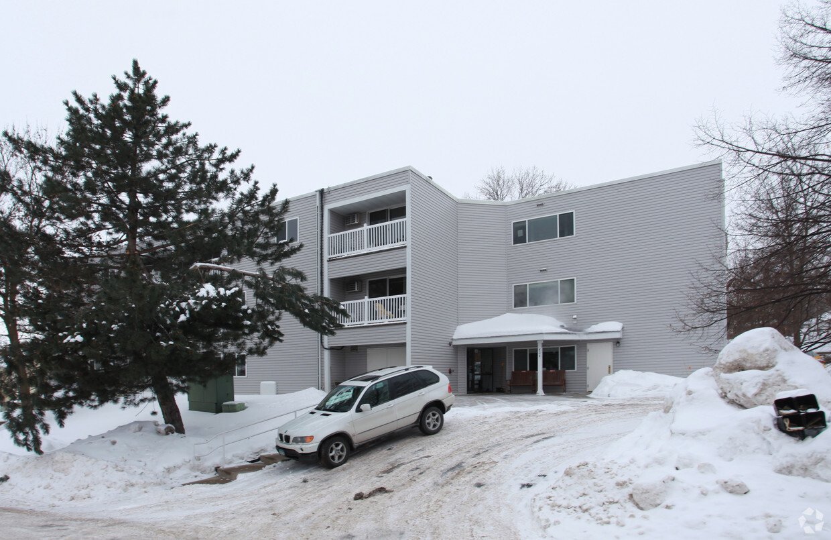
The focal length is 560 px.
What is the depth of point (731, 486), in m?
5.87
